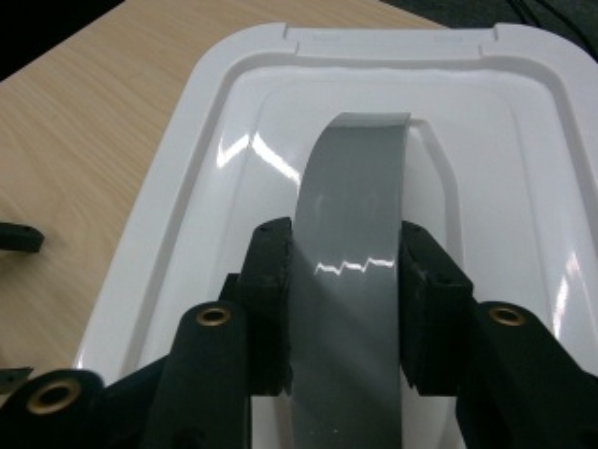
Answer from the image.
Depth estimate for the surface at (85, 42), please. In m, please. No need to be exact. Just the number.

0.42

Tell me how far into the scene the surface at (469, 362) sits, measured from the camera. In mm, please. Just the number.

70

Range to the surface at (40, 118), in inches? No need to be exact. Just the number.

15

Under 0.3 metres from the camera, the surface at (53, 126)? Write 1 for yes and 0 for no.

0

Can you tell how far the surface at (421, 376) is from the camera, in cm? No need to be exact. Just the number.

8

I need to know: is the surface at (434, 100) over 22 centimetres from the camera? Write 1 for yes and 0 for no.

0

